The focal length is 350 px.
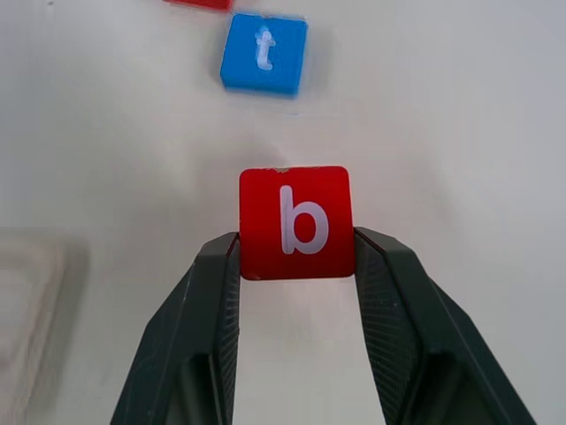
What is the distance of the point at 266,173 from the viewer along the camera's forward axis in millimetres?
103

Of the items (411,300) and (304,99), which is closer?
(411,300)

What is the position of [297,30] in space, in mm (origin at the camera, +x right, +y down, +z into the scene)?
(9, -80, 154)

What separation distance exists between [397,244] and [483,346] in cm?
2.8

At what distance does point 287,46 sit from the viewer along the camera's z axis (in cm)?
15.2

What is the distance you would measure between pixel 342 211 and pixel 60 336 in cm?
12.9

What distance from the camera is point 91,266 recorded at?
5.94 inches

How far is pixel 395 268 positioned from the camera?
7.2 centimetres

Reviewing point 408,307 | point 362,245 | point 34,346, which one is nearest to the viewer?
point 408,307

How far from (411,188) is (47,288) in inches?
6.40

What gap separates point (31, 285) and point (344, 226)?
0.448 feet

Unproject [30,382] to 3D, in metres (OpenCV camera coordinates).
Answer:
(-0.100, 0.068, 0.139)

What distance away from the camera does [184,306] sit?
0.066 m

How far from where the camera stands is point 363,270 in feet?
0.295

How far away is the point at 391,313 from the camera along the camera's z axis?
6.9 cm

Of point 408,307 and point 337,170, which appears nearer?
point 408,307

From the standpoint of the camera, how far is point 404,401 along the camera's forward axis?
0.213ft

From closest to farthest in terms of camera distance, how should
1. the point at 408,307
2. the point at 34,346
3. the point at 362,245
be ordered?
1. the point at 408,307
2. the point at 362,245
3. the point at 34,346

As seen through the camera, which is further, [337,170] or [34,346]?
[34,346]

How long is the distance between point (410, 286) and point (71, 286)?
0.142 metres

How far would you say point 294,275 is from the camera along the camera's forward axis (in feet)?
0.314

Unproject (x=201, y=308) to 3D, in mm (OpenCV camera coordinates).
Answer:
(-14, 18, 65)

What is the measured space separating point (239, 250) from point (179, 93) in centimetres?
10.4
